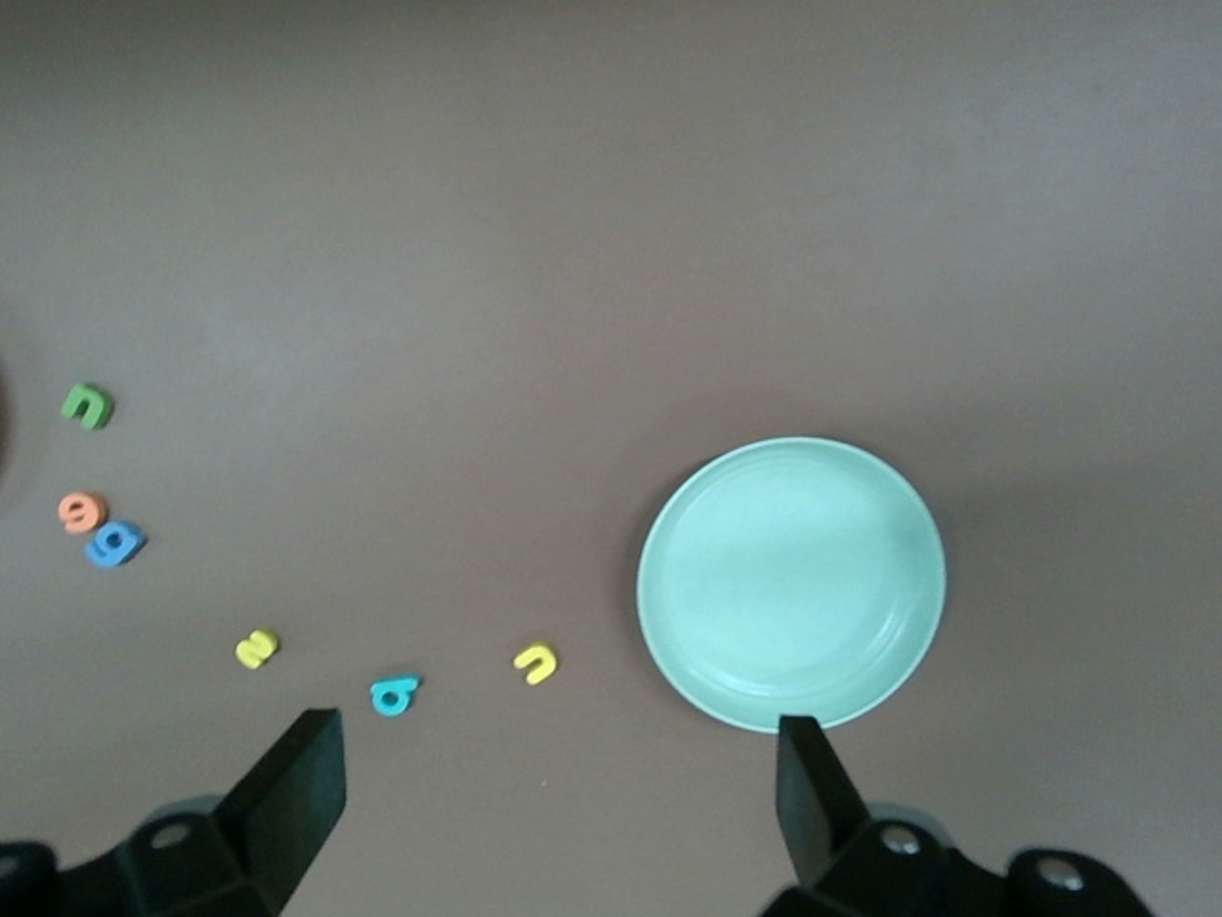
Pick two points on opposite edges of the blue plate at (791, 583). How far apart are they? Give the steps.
Physical size ≈ 19.7 cm
Edges: (638, 584), (944, 584)
Size in the image = 944 − 638 = 306 px
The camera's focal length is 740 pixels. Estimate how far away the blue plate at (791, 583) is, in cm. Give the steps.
Depth = focal length × physical size / size in the image = 740 × 19.7 / 306 = 47.6 cm
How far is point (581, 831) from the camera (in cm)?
52.6
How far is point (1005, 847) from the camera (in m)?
0.528
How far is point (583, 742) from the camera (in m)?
0.516
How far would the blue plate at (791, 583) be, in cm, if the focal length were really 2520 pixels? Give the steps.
Depth = focal length × physical size / size in the image = 2520 × 19.7 / 306 = 162.2 cm
